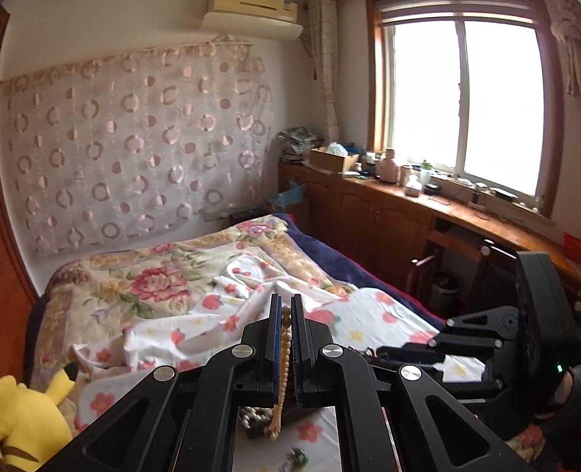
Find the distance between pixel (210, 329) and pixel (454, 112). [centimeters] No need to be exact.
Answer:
That's roughly 196 centimeters.
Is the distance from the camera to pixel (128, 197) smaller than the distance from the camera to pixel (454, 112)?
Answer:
No.
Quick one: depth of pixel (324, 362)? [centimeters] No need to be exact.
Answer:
7 centimeters.
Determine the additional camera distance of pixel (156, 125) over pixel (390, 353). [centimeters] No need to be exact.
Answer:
By about 140 centimeters.
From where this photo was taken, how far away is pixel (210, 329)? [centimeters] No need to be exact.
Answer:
That's 71 centimeters.
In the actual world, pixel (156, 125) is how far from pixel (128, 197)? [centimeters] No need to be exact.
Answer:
They're about 60 centimeters apart.
